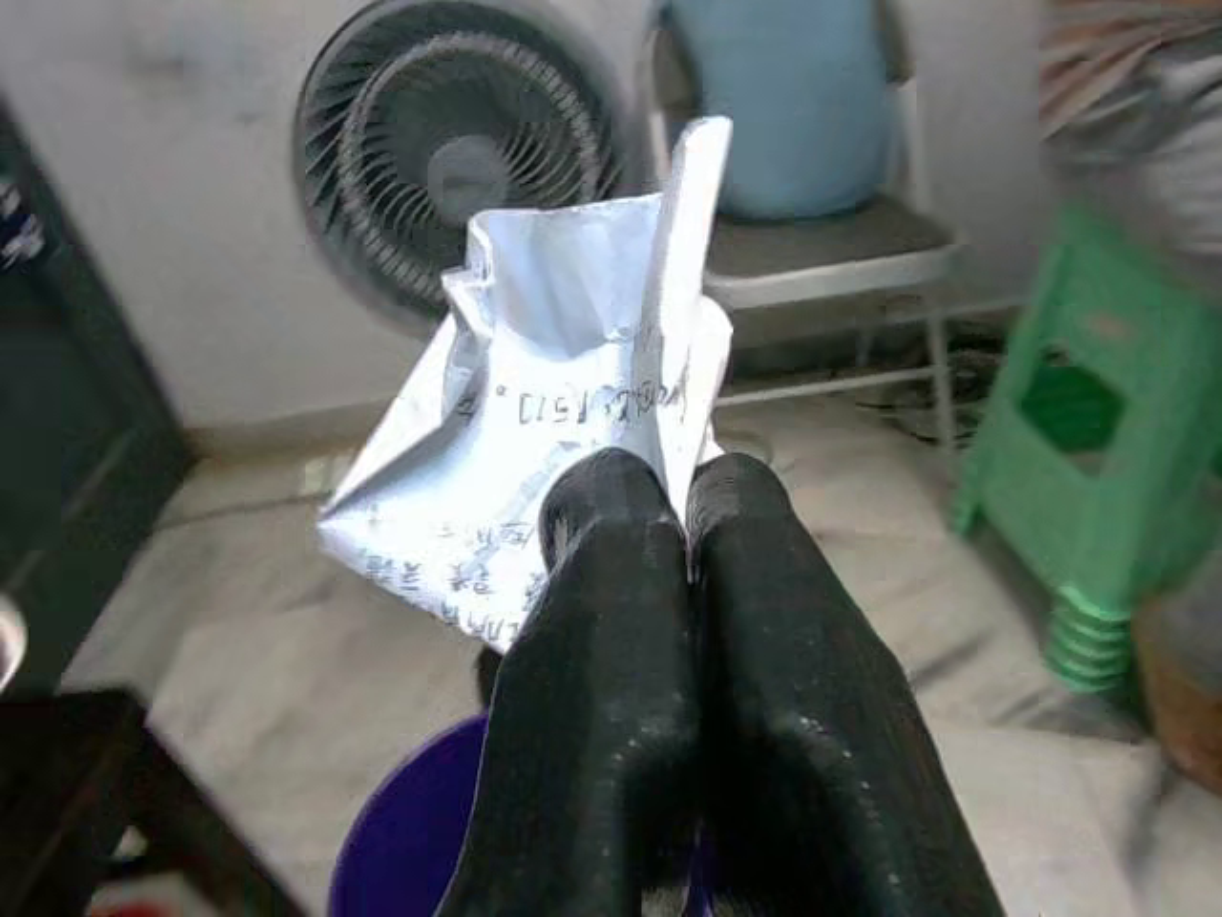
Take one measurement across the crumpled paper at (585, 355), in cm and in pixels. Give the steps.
Real size ≈ 8.0 cm
Edges: (449, 623), (706, 118)
Apparent size = √((706 − 449)² + (623 − 118)²) = 567 px
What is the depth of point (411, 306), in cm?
62.0
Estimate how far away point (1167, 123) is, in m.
0.62
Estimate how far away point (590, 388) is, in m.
0.13
